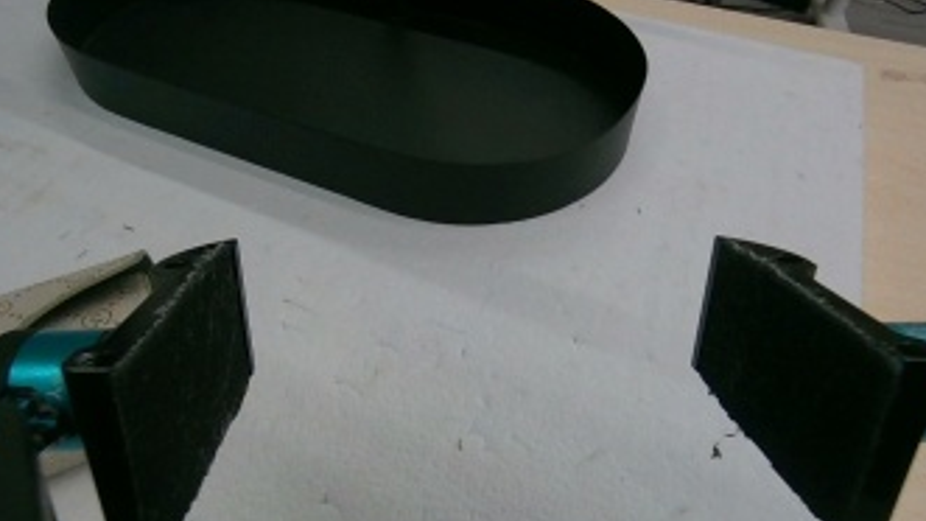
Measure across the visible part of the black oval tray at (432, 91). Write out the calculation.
Physical span ~ 25.2 cm
Edge pixels: (90, 98), (639, 98)
Apparent span = 639 - 90 = 549 px
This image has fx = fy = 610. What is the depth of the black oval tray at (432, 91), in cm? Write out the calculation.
Distance from the camera = focal length * physical span / apparent span = 610 * 25.2 / 549 = 28.0 cm
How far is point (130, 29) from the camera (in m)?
0.340
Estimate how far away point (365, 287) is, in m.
0.219
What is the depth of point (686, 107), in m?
0.293
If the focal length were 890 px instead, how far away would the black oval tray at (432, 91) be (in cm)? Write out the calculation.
Distance from the camera = focal length * physical span / apparent span = 890 * 25.2 / 549 = 40.9 cm
